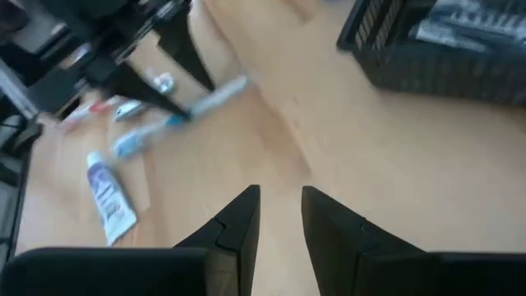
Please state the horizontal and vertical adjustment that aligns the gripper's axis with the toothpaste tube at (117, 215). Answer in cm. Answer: Left 14.2 centimeters, down 8.6 centimeters.
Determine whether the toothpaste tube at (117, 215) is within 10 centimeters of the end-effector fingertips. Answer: No.
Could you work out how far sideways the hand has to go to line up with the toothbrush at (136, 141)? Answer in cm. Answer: Left 14.1 centimeters.
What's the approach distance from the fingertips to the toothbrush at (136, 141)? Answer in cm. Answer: 17.0 centimeters.
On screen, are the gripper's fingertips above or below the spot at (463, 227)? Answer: Above.
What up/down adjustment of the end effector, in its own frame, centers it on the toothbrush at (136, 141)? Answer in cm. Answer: Down 3.4 centimeters.
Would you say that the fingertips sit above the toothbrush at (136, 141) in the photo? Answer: No.
